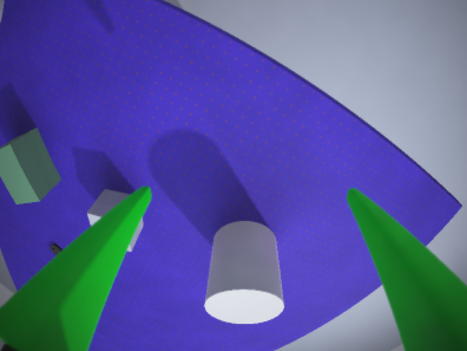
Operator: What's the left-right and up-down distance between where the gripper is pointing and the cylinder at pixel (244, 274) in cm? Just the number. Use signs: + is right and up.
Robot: (-0.3, -7.8)
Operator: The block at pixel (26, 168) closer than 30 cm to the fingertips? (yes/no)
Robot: yes
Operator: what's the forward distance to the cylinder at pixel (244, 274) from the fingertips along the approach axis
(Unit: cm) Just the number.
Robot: 1.2
